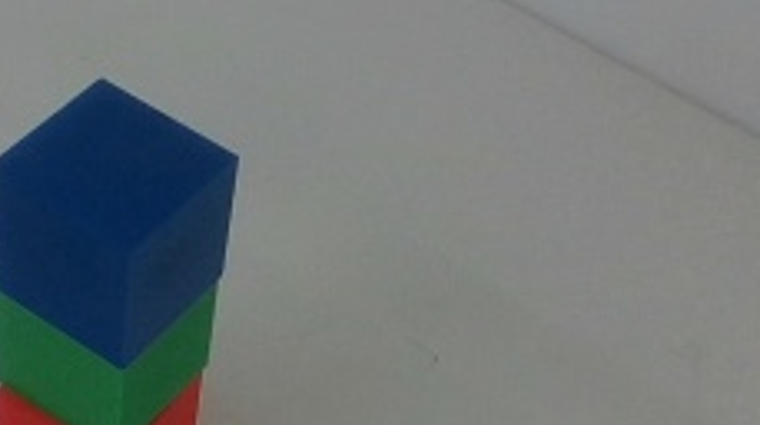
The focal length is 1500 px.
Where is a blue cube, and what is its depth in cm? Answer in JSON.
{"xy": [111, 187], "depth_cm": 41.3}
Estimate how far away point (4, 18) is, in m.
0.69
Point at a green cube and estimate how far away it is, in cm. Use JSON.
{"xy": [104, 396], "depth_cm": 45.4}
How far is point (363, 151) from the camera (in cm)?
66.2
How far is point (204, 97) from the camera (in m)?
0.67
